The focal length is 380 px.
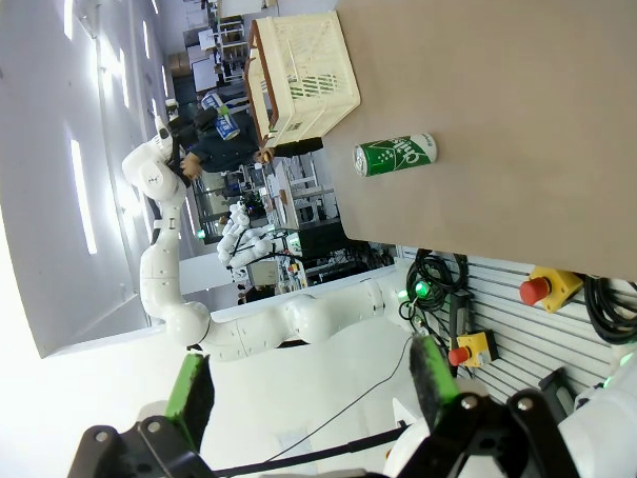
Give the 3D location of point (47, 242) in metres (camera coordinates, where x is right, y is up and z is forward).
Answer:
(-2.013, -0.013, 2.312)

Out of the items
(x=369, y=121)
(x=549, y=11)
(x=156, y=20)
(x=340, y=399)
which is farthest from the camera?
(x=156, y=20)

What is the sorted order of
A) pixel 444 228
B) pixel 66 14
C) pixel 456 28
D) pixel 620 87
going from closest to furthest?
pixel 620 87 < pixel 456 28 < pixel 444 228 < pixel 66 14

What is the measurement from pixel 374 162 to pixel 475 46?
0.238 metres

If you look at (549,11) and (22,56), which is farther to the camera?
(22,56)

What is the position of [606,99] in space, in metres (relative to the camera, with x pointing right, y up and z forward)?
(0.273, 0.134, 0.266)

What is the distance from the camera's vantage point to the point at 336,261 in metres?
3.406

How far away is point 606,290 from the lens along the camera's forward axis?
0.435 m

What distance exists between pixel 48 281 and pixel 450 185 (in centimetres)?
273.5

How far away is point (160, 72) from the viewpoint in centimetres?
577.9

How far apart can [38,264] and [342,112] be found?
2402 mm

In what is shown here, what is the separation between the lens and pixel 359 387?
1.920 metres

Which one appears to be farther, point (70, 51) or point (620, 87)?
point (70, 51)

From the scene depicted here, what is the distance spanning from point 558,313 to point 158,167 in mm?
998

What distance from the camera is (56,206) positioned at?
2.534 metres

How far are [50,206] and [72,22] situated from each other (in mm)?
2230

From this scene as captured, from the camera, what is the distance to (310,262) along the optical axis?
133.85 inches

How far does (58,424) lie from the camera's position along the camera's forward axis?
6.136 feet

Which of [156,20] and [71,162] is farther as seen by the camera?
[156,20]

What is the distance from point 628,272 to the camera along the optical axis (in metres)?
0.288

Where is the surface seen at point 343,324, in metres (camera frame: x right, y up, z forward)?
(0.070, -0.237, 1.028)

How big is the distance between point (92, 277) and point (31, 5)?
2.570 metres

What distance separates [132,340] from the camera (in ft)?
6.298
